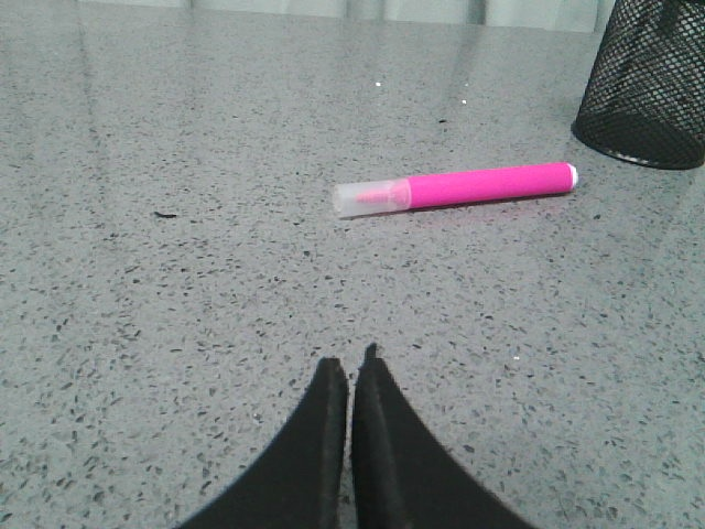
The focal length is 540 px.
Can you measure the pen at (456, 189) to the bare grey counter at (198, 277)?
It's about 12.7 cm.

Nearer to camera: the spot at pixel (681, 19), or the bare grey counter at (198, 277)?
The bare grey counter at (198, 277) is nearer the lens.

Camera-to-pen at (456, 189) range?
The camera is 26.1 cm from the pen at (456, 189).

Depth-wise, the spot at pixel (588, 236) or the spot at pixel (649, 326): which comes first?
Going with the spot at pixel (649, 326).

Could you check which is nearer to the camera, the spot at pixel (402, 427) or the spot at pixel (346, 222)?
It looks like the spot at pixel (402, 427) is nearer.

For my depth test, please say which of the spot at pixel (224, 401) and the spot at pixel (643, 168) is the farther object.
Looks like the spot at pixel (643, 168).

